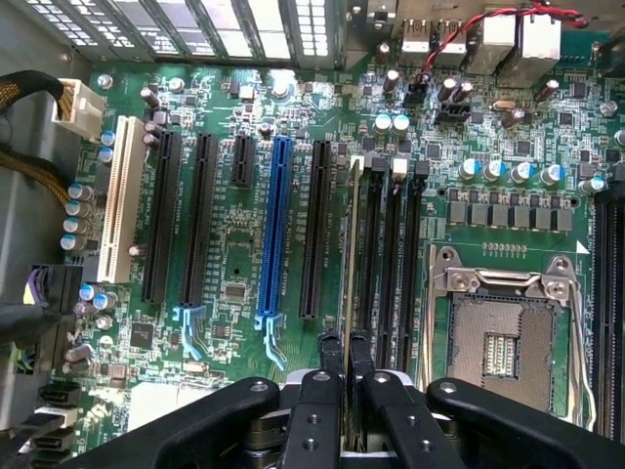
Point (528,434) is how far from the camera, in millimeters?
~79 millimeters

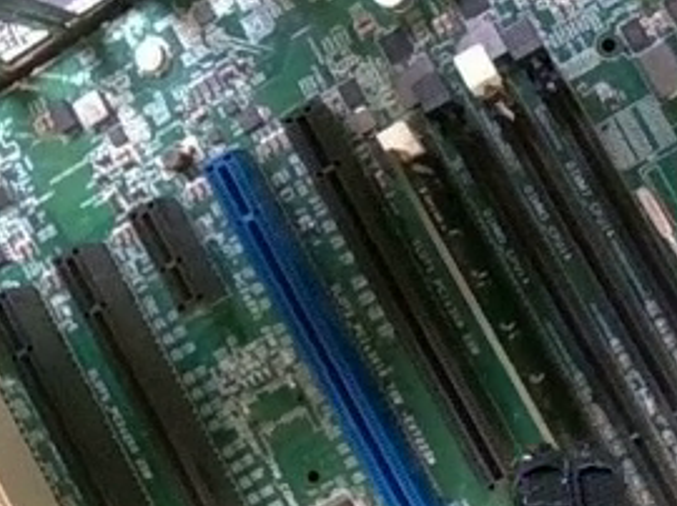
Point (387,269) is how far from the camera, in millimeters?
~207 millimeters

